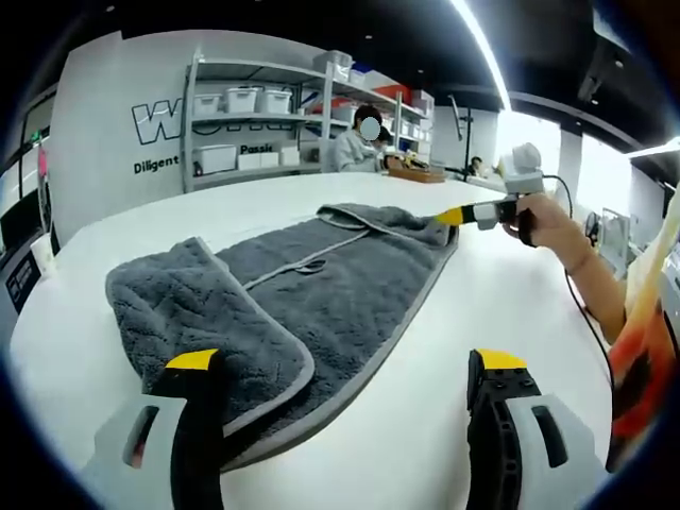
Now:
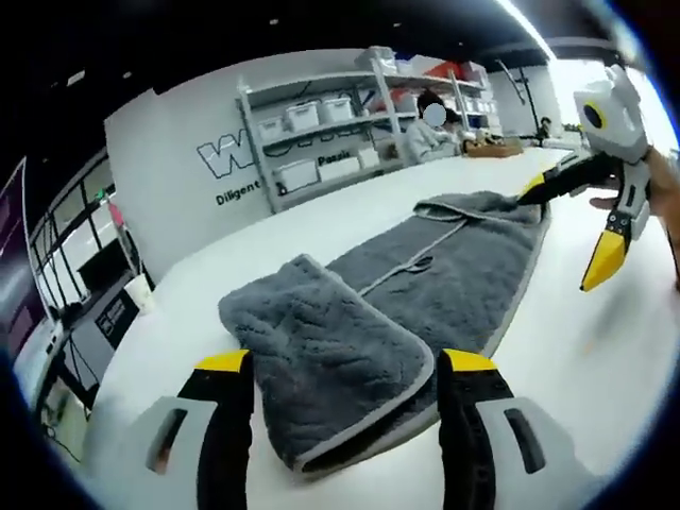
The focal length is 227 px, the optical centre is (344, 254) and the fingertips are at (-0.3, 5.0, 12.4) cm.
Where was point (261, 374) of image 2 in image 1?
[137, 357]
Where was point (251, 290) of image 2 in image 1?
[138, 265]
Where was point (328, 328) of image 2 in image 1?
[207, 317]
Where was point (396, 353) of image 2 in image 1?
[273, 353]
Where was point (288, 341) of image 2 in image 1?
[165, 326]
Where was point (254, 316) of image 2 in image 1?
[134, 292]
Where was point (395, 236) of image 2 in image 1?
[293, 235]
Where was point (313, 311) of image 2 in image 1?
[193, 297]
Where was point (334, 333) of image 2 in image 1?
[212, 323]
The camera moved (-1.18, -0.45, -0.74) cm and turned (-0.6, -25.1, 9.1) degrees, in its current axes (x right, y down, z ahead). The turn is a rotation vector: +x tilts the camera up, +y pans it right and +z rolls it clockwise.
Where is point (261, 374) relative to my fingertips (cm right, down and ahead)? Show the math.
Same point in image 1: (137, 357)
Lens distortion: too large to triangulate
Depth ≈ 13.4 cm
Right of the camera ≈ -5.7 cm
Down from the camera ≈ 8.3 cm
Offset = (right, down, depth) - fingertips = (-5.7, 8.3, 13.4) - (-0.3, 5.0, 12.4) = (-5.4, 3.3, 1.0) cm
Is that point where the fingertips would close? no
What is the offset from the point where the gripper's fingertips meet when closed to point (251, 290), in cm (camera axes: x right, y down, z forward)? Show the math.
Same point in image 1: (138, 265)
Lens distortion: too large to triangulate
Depth ≈ 20.4 cm
Right of the camera ≈ -9.0 cm
Down from the camera ≈ 3.5 cm
Offset = (right, down, depth) - fingertips = (-9.0, 3.5, 20.4) - (-0.3, 5.0, 12.4) = (-8.7, -1.5, 8.0) cm
Is that point where the fingertips would close? no
